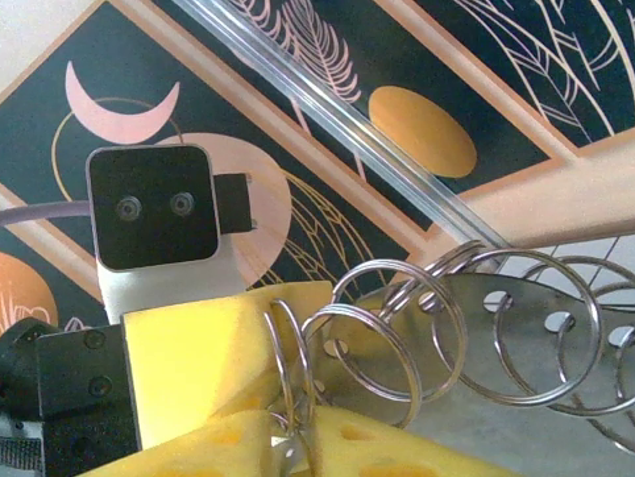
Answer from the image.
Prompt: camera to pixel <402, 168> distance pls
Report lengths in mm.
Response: 829 mm

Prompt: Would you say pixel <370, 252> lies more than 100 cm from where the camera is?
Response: No

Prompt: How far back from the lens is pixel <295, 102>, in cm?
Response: 81.7 cm

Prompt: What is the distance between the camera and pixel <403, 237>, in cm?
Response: 84.2 cm

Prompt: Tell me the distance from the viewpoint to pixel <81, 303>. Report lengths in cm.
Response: 70.3 cm

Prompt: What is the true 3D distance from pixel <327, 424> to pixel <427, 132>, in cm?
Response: 69.8 cm

